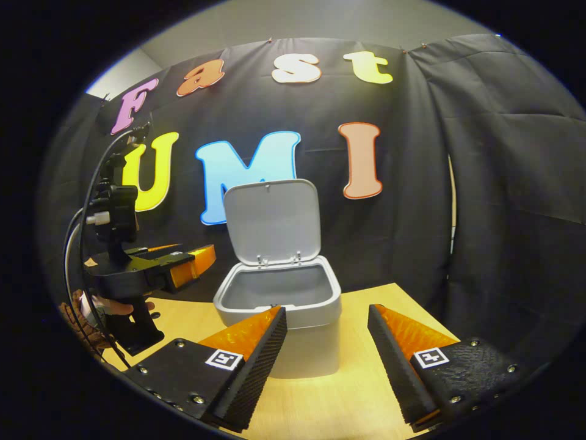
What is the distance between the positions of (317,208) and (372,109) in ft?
1.717

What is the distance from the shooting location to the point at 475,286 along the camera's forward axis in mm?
415

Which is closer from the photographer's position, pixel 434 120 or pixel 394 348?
pixel 394 348

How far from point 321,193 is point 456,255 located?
22.21 inches

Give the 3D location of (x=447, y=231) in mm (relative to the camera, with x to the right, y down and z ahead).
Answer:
(566, 44, 557)

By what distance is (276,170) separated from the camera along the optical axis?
1.875 ft

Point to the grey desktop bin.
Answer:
(300, 342)

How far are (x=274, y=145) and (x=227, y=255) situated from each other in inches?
16.55

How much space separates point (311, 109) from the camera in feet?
1.845

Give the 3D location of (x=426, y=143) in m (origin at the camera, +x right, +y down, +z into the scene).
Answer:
(0.475, -0.329, 0.540)

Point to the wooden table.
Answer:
(325, 403)

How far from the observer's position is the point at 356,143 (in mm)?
578

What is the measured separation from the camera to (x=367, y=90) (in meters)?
0.550

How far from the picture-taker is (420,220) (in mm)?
613

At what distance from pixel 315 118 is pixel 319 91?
14.6cm

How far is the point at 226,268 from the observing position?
2.045 ft

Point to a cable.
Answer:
(93, 201)

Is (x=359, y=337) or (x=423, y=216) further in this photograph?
(x=423, y=216)

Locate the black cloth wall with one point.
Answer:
[514,201]

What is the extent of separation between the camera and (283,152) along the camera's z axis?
22.24 inches
